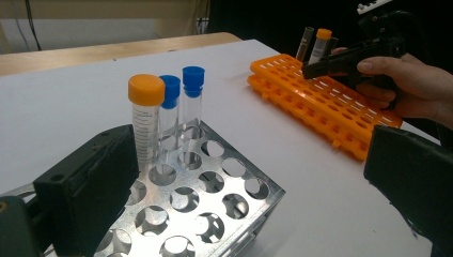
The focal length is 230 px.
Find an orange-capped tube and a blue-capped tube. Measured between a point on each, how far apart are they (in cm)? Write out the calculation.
Orange-capped tube: at (146, 85), depth ≈ 13.4 cm
Blue-capped tube: at (169, 116), depth ≈ 16.6 cm
Difference across the image ≈ 1.7 cm
Depth difference = 16.6 − 13.4 = 3.2 cm
Straight-line distance = √(difference across the image² + depth difference²) = √(1.7² + 3.2²) = 3.6 cm
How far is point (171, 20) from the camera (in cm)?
189.8
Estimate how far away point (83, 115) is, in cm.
28.5
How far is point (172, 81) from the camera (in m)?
0.153
